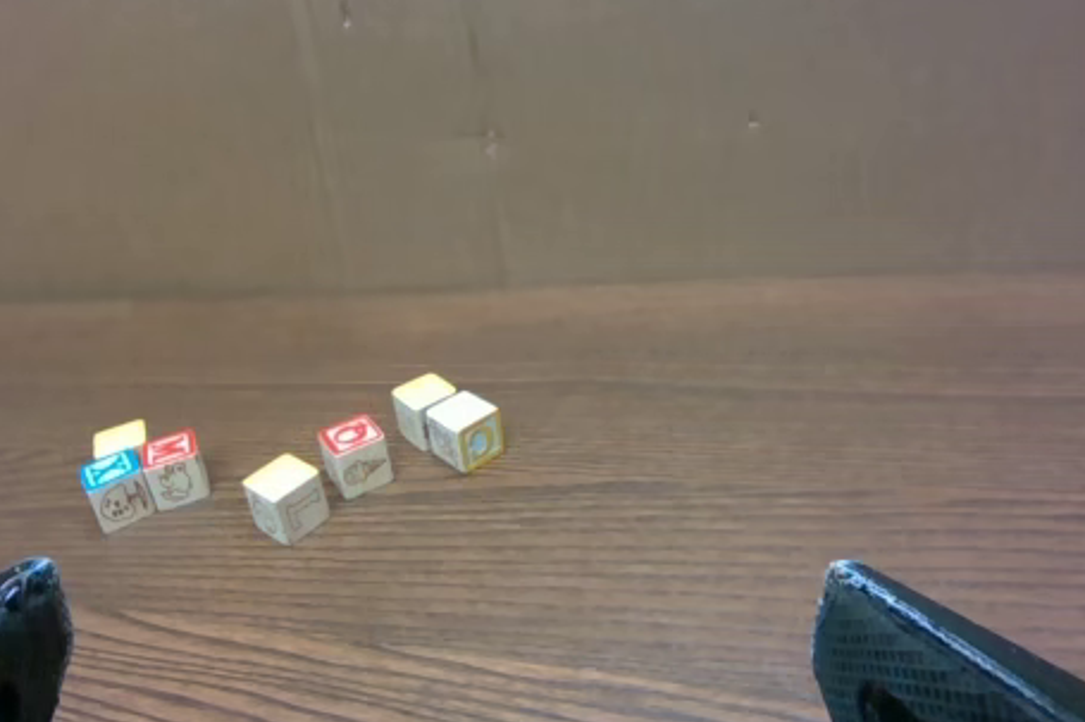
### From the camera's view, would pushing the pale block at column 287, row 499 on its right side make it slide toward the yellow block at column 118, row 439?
yes

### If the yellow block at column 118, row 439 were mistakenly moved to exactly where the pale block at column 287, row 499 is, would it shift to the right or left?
right

